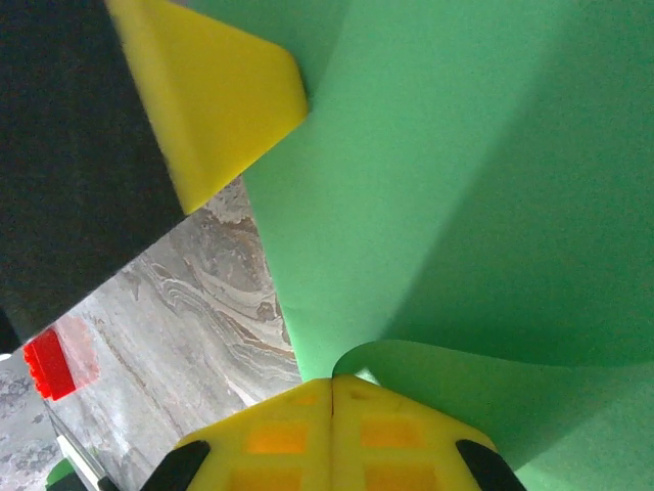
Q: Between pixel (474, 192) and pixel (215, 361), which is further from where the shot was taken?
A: pixel (215, 361)
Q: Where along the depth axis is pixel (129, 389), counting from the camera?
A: 25.9 centimeters
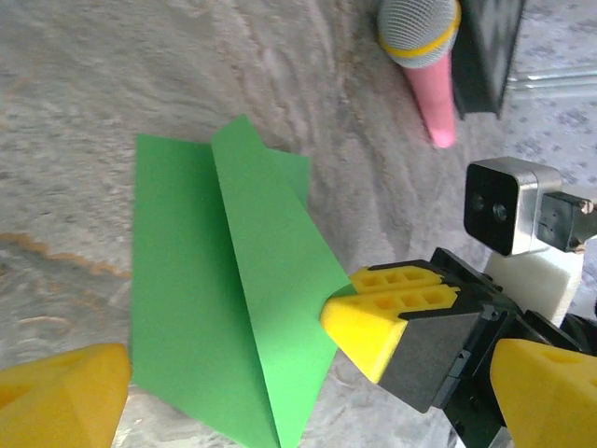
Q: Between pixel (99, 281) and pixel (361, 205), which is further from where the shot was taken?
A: pixel (361, 205)
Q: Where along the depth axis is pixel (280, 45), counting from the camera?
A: 18.7 centimeters
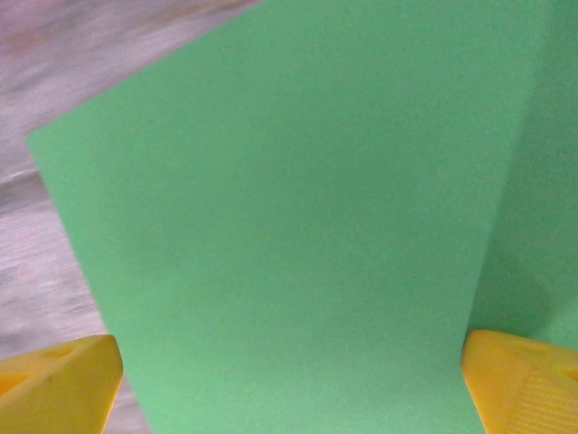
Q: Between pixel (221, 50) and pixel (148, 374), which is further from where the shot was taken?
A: pixel (148, 374)
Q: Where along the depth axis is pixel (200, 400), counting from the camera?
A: 12.1 centimeters
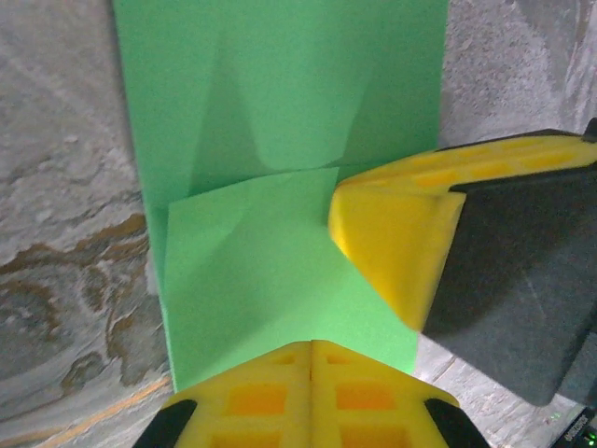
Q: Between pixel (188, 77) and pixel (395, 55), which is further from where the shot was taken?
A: pixel (395, 55)
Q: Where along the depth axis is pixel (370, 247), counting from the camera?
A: 9.2 centimeters
